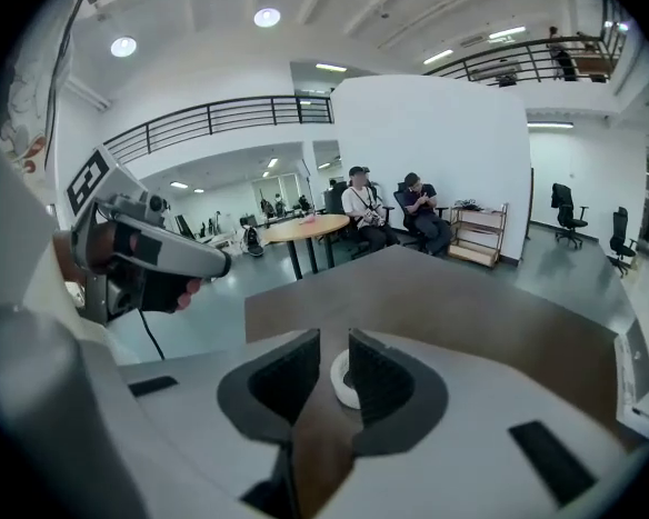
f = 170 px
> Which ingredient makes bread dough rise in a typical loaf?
Yeast
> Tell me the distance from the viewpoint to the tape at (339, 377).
28 cm.
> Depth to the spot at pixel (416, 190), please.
187 cm.
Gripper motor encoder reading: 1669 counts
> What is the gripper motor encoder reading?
1669 counts
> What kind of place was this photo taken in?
A large indoor workspace with white walls
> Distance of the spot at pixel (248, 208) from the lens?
538 cm.
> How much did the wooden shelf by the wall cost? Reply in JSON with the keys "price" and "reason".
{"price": null, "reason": "The photo doesn't show what the shelf cost."}
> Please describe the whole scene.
A dark gripper reaches over a brown table towards a white ring-shaped object, while a hand on the left holds another device with a black and white marker on it. Behind the table, two people sit on chairs near a round-edged wooden table and a small shelf. The room has white walls, office chairs and an upper level with dark railings.
